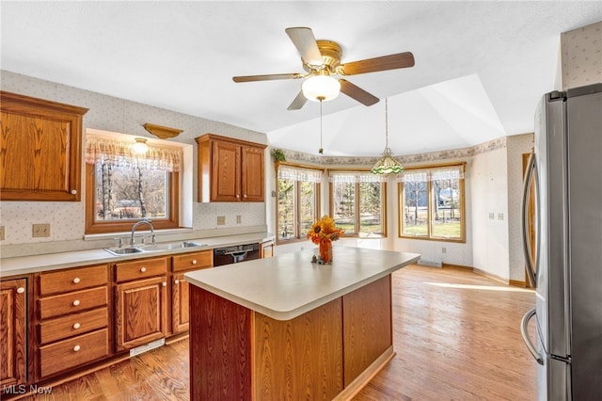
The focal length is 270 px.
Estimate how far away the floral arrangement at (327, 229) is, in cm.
205.7
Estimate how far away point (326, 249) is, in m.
2.12
